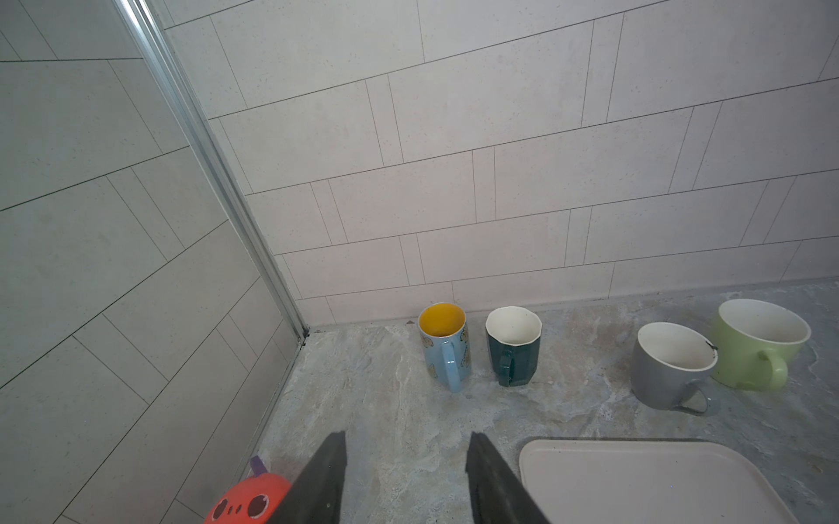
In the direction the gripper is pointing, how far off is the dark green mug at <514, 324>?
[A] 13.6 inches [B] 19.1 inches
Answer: A
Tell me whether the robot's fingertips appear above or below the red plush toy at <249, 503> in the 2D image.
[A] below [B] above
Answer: B
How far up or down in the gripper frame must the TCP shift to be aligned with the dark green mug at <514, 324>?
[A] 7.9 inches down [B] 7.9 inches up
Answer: A
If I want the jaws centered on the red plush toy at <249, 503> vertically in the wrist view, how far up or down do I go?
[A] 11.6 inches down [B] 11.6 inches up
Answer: A
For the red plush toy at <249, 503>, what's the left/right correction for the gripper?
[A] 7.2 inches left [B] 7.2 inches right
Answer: A
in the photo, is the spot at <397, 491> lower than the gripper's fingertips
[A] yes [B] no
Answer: A
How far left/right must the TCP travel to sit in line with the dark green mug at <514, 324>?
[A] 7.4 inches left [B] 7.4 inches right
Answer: B
